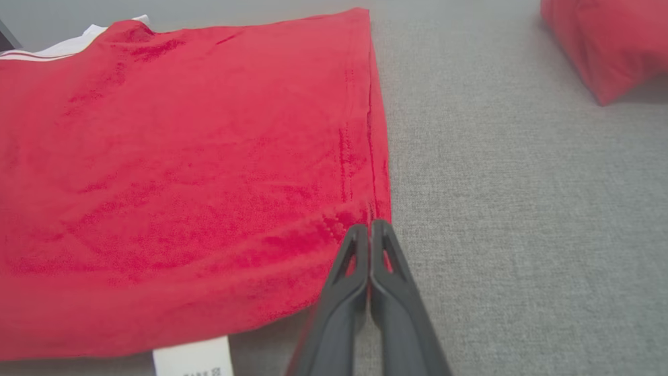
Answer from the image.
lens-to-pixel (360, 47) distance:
26.6 cm.
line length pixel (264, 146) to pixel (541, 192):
15.7 cm.
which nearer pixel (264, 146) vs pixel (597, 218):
Pixel (597, 218).
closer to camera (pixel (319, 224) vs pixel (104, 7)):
Pixel (319, 224).
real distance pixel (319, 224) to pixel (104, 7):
80.7 cm.
